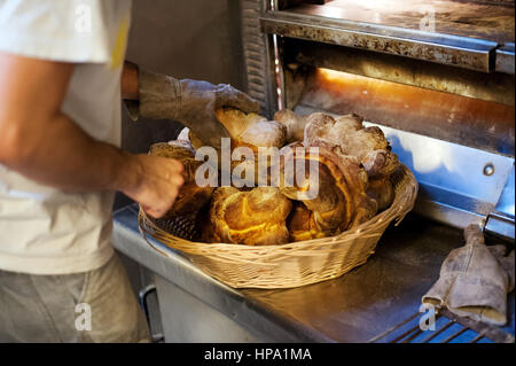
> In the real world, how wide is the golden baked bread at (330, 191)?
0.16 meters
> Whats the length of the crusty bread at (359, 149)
0.23 meters
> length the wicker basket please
0.49 meters
